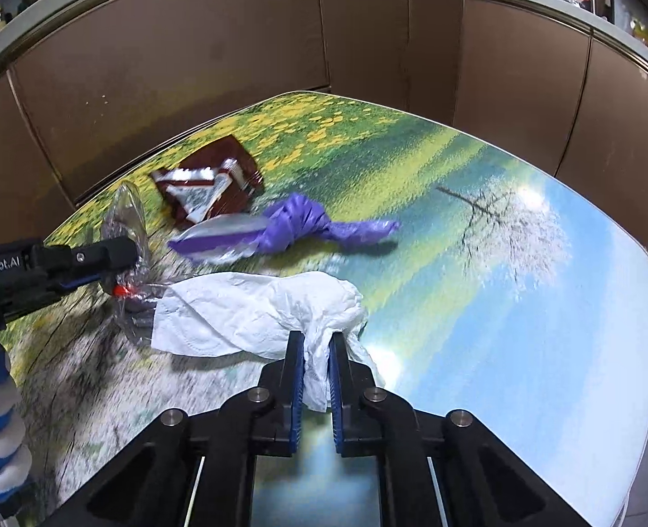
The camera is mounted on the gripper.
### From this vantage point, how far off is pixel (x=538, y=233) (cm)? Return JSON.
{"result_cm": 16.9}

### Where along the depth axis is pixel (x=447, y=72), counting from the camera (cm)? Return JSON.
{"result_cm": 72.1}

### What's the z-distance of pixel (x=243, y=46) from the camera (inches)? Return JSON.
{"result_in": 14.6}

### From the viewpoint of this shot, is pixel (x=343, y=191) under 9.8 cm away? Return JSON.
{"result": false}

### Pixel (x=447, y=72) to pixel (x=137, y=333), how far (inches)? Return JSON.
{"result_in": 41.4}

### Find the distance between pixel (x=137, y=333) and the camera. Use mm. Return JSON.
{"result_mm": 139}

